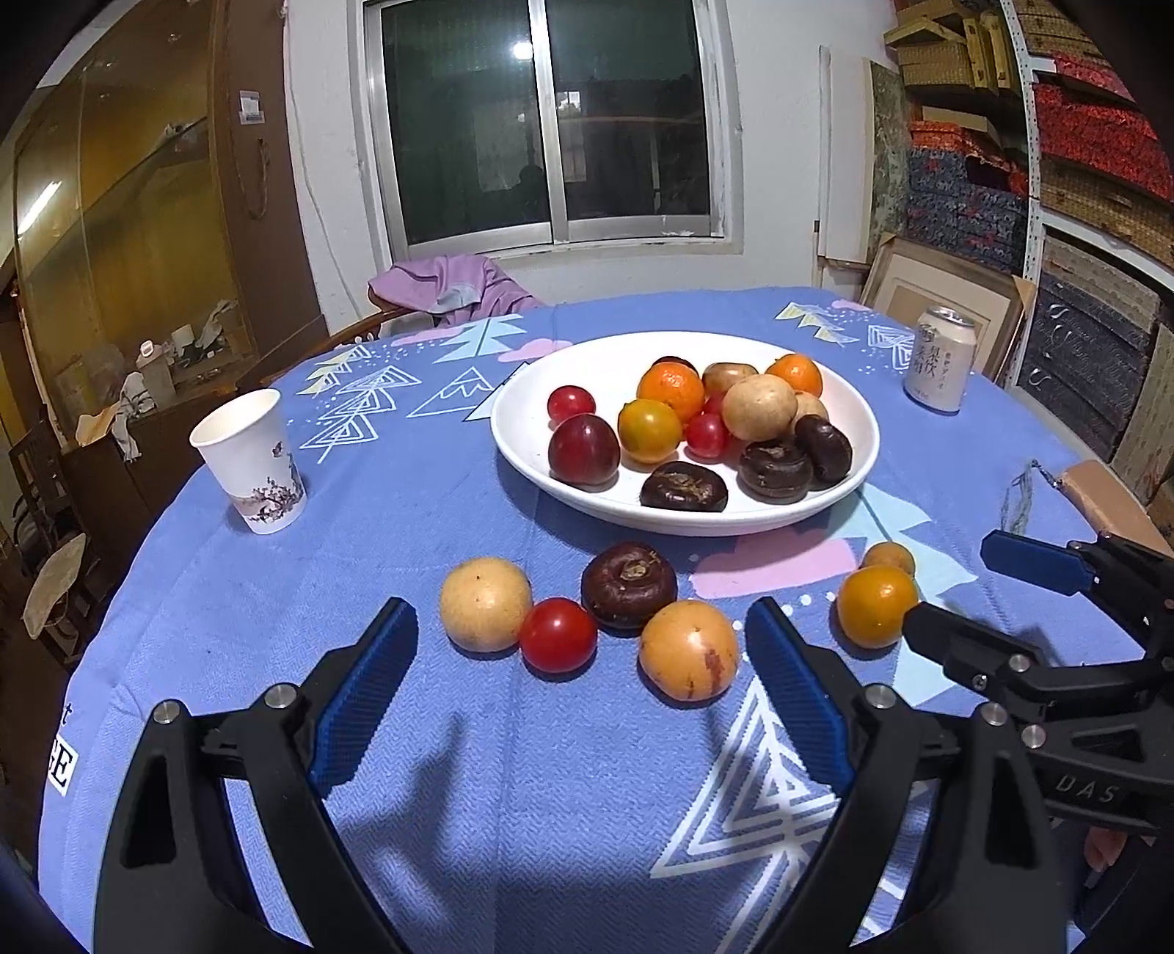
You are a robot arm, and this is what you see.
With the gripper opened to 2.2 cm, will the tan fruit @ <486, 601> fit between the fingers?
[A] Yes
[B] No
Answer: B
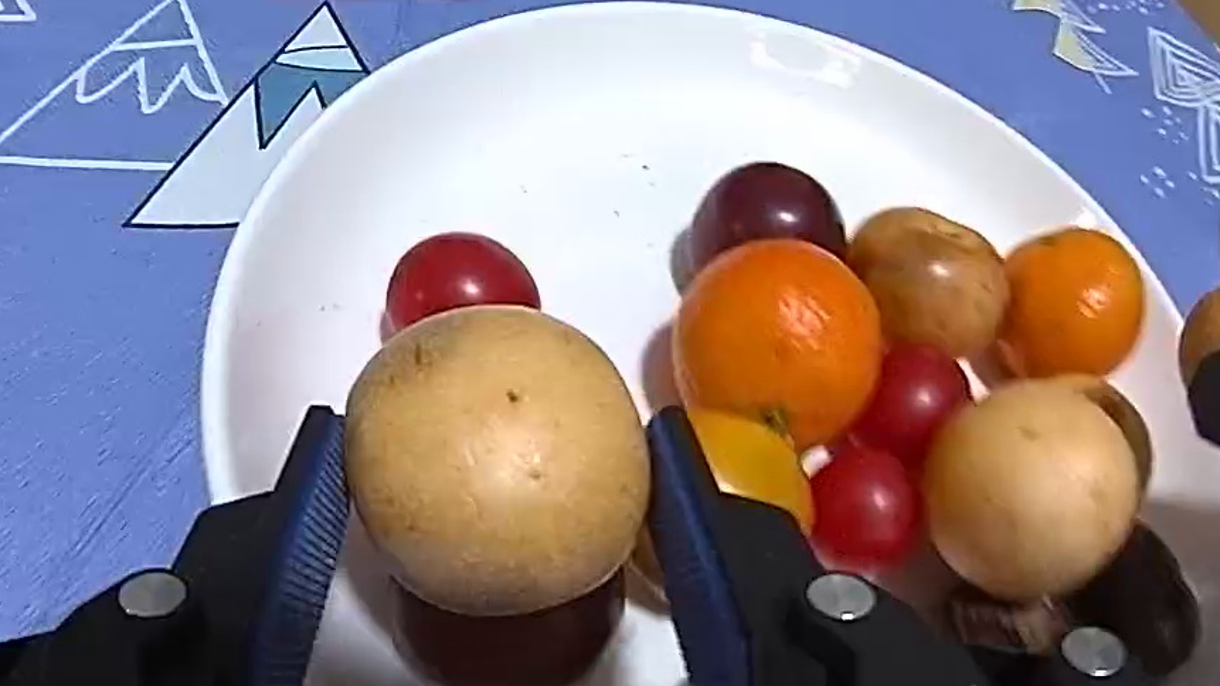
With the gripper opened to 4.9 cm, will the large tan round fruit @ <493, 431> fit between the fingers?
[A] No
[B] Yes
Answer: B
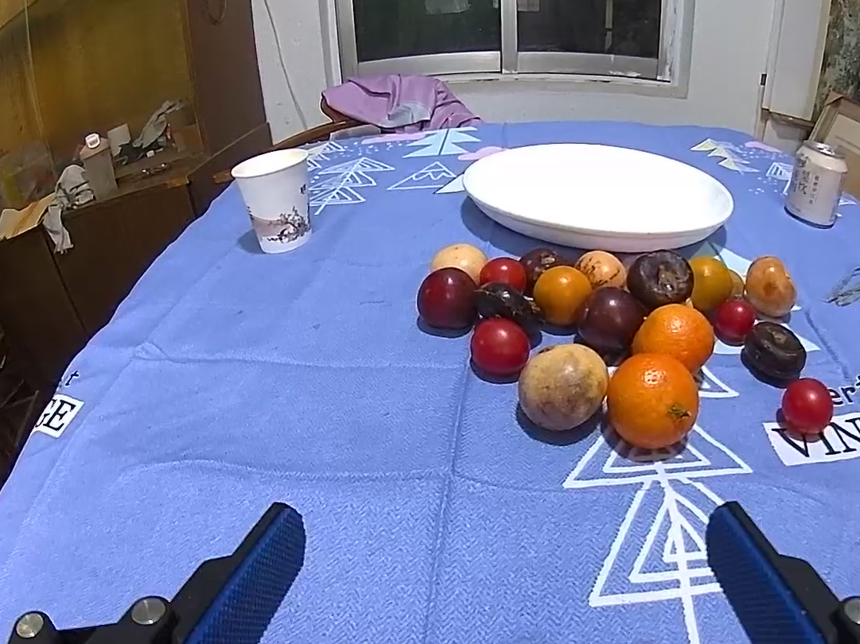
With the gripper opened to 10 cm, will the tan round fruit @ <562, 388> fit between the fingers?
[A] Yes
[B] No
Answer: A
